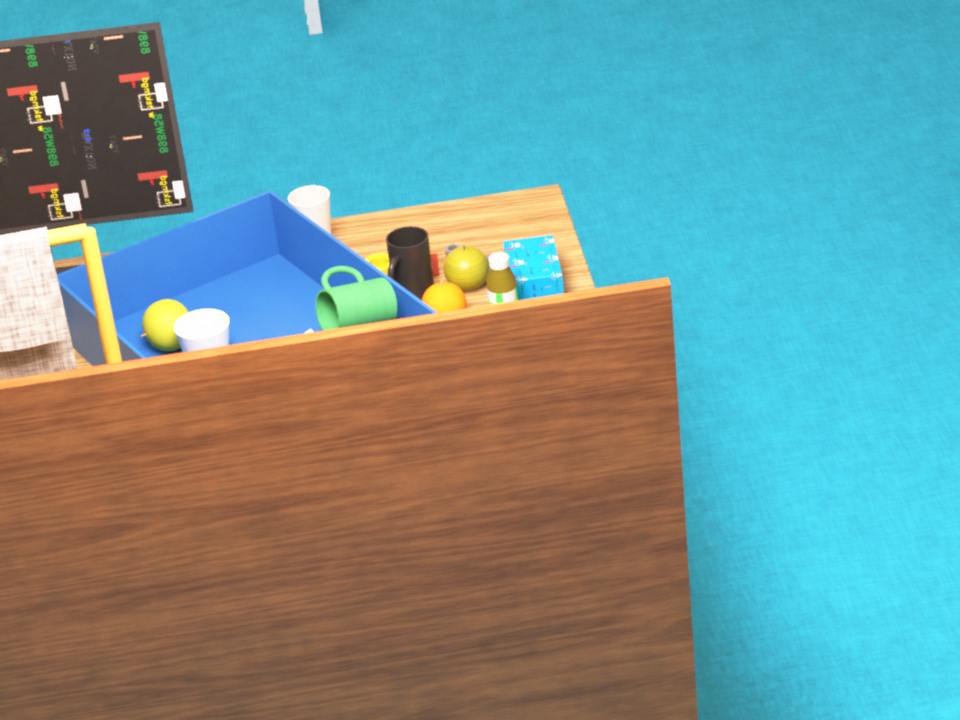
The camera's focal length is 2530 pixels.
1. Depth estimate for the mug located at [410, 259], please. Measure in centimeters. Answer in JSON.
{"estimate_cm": 398}
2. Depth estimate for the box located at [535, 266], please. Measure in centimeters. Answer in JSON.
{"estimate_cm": 397}
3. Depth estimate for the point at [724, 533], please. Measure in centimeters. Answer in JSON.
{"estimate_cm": 447}
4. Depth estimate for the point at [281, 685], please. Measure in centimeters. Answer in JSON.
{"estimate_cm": 353}
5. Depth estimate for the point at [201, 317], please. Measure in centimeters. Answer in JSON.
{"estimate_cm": 391}
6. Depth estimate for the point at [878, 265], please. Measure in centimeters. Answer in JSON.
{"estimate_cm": 517}
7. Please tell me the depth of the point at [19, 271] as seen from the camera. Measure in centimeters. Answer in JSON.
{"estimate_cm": 347}
